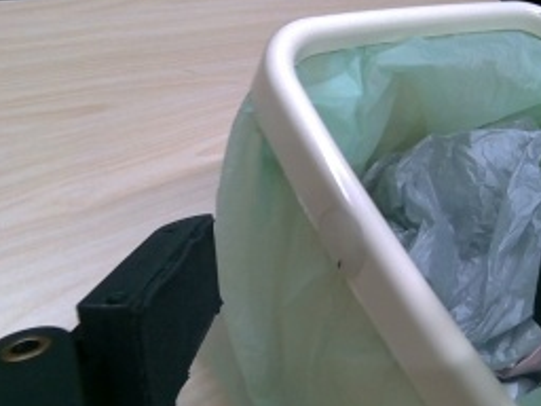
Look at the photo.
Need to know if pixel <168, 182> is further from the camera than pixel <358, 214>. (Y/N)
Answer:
Y.
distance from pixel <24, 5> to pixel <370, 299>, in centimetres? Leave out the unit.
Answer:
34.7
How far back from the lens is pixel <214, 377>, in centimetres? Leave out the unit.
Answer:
22.5
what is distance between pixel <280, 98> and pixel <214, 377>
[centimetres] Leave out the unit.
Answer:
14.6
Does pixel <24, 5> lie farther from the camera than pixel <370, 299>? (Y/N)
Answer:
Y.
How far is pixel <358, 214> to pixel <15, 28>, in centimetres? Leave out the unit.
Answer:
31.4
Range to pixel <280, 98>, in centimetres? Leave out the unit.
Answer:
14.1
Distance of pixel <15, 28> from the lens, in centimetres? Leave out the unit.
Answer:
33.8
